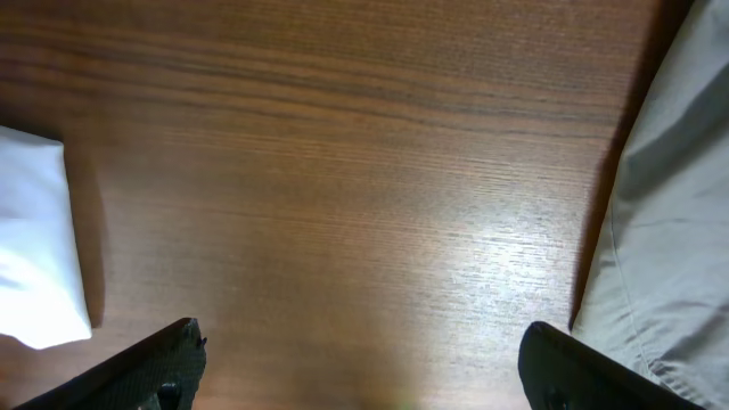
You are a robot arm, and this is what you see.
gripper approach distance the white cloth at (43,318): 13.1 centimeters
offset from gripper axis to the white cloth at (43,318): 22.9 centimeters to the left, then 11.3 centimeters down
